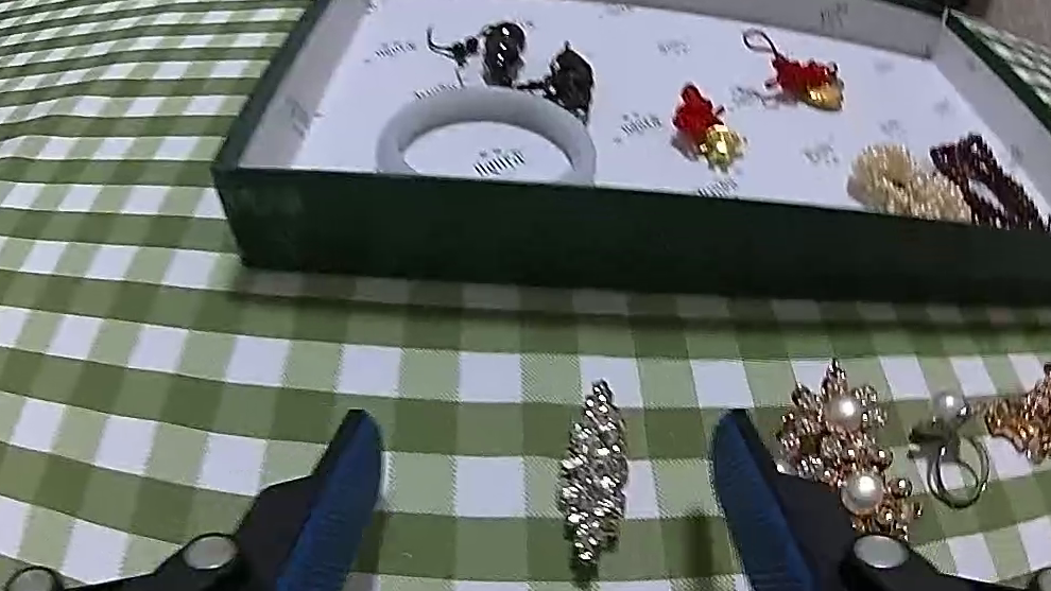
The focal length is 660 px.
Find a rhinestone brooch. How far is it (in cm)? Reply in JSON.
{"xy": [595, 479], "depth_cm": 13.0}
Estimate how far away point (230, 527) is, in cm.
11.6
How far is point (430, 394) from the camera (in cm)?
14.7
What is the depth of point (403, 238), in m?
0.16
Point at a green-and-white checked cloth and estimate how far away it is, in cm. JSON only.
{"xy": [19, 319], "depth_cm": 14.1}
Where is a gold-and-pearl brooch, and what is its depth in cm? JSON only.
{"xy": [842, 436], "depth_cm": 13.0}
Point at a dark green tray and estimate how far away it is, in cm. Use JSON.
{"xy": [656, 256], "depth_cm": 16.6}
